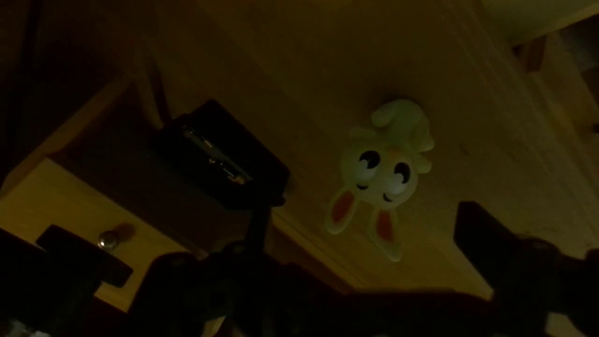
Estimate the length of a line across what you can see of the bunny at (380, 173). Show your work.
True span ≈ 5.7 cm
Edge pixels: (341, 160), (416, 186)
Apparent span = √((416 - 341)² + (186 - 160)²) = 79 px
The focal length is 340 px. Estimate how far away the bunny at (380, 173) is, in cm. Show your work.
Distance from the camera = focal length × true span / apparent span = 340 × 5.7 / 79 = 24.5 cm
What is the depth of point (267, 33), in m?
0.305
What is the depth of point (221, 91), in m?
0.412
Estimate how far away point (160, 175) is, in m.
0.529
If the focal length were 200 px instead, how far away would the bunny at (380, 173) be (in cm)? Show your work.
Distance from the camera = focal length × true span / apparent span = 200 × 5.7 / 79 = 14.4 cm
